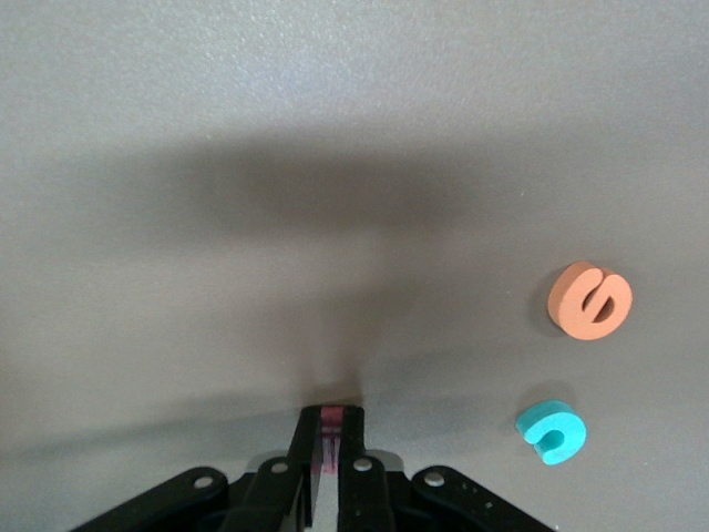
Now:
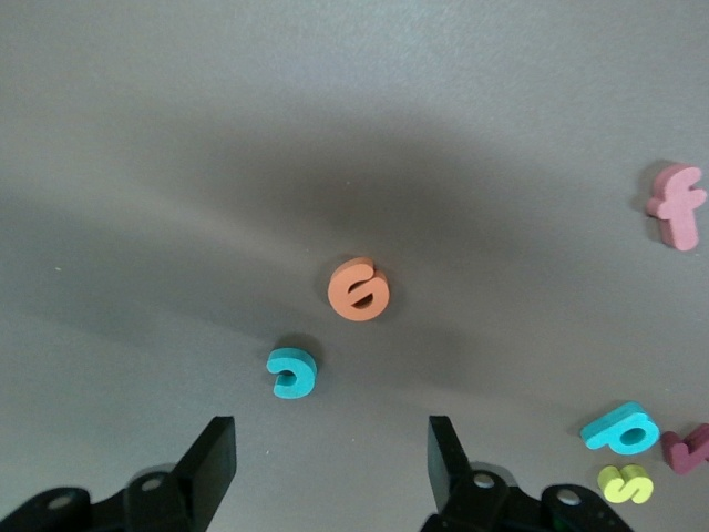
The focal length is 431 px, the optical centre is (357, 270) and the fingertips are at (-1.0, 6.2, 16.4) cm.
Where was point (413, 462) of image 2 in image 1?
out of view
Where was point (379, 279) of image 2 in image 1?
[612, 276]
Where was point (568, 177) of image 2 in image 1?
out of view
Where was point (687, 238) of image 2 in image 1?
out of view
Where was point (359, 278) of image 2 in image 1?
[589, 288]
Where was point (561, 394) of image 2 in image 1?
out of view
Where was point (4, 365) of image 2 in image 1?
out of view
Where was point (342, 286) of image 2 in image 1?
[574, 307]
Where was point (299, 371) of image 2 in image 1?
[564, 424]
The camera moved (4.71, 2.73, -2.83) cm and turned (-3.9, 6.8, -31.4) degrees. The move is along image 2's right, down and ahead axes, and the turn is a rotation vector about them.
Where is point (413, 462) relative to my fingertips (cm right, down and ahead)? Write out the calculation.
In image 1: out of view, so can't triangulate
Depth ≈ 22.9 cm
Right of the camera = (x − centre x) × depth / focal length = (413 − 357) × 22.9 / 431 = 3.0 cm
Down from the camera = (y − centre y) × depth / focal length = (462 − 270) × 22.9 / 431 = 10.2 cm
From the fingertips = (right, down, depth) − fingertips = (3.0, 10.2, 22.9) − (-1.0, 6.2, 16.4) = (4.0, 4.0, 6.5) cm
Is that point where the fingertips would close? no
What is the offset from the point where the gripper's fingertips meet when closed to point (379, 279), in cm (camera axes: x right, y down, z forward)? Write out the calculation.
In image 1: (612, 276)
Lens distortion: small
Corrected for the turn = (612, 276) rotated by (3.9, -6.8, 31.4) degrees = (518, 359)
Shift in x = 518 − 379 = 139 px
Pixels from centre = 518 − 357 = 161 px
Depth = (focal length × move right − pixels from centre × move ahead) / shift = (431 × 4.71 − 161 × (-2.83)) / 139 = (2030.01 − (-455.63)) / 139 = 2485.64 / 139 = 17.9 cm
Right of the camera = (x − centre x) × depth / focal length = (379 − 357) × 17.9 / 431 = 0.9 cm
Down from the camera = (y − centre y) × depth / focal length = (279 − 270) × 17.9 / 431 = 0.4 cm
From the fingertips = (right, down, depth) − fingertips = (0.9, 0.4, 17.9) − (-1.0, 6.2, 16.4) = (1.9, -5.8, 1.5) cm
Is that point where the fingertips would close? no
